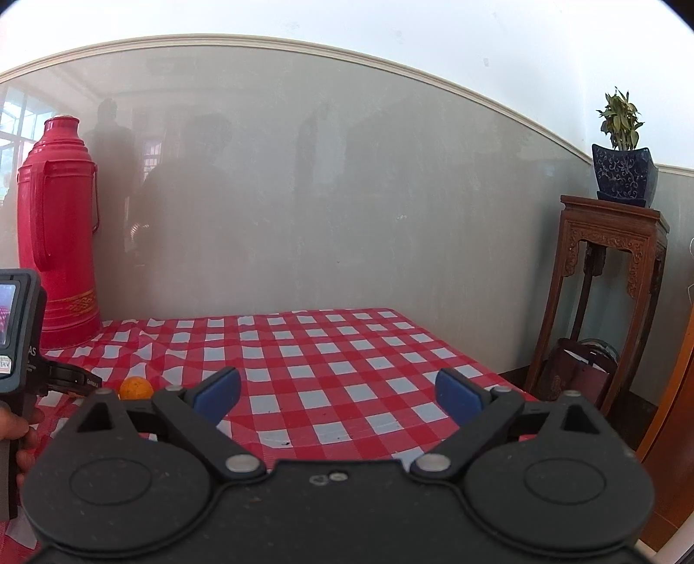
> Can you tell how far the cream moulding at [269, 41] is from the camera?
48.2 cm
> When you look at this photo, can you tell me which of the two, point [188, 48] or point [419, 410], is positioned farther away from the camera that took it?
point [188, 48]
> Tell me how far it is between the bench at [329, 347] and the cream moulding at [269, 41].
59.1 cm
